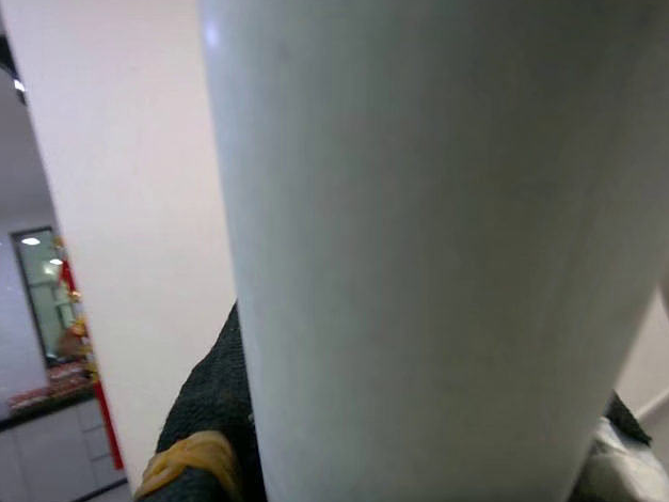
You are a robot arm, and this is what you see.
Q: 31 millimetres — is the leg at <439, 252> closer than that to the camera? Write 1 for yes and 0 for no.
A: 0
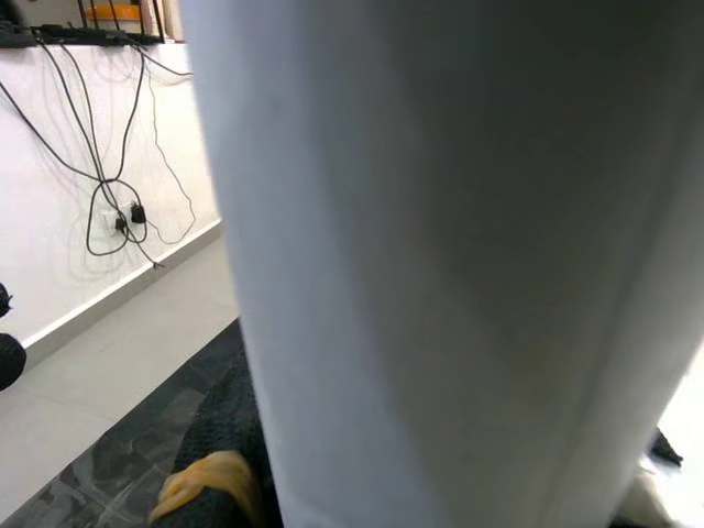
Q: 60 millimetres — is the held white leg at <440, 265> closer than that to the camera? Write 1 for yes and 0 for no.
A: 1
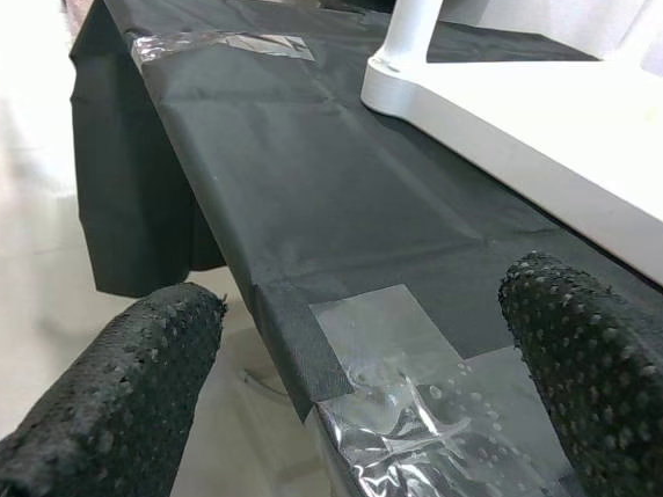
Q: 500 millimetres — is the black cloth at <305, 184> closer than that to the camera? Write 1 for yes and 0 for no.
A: 1
